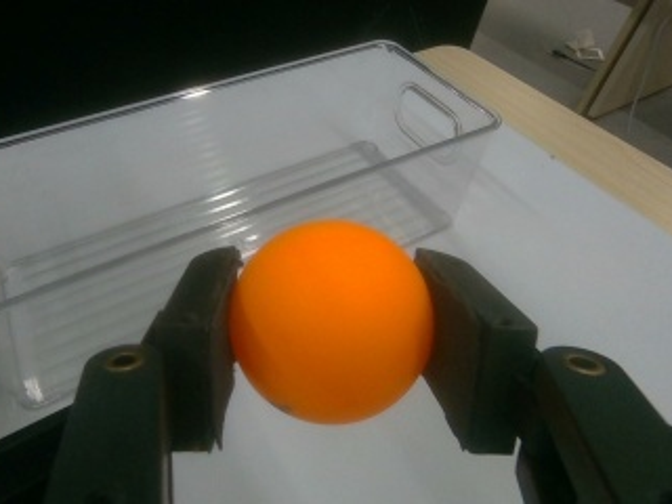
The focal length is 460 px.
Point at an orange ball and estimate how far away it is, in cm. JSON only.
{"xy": [330, 301], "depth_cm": 7.2}
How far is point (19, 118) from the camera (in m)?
1.069
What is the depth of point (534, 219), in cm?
28.1
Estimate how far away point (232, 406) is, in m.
0.205
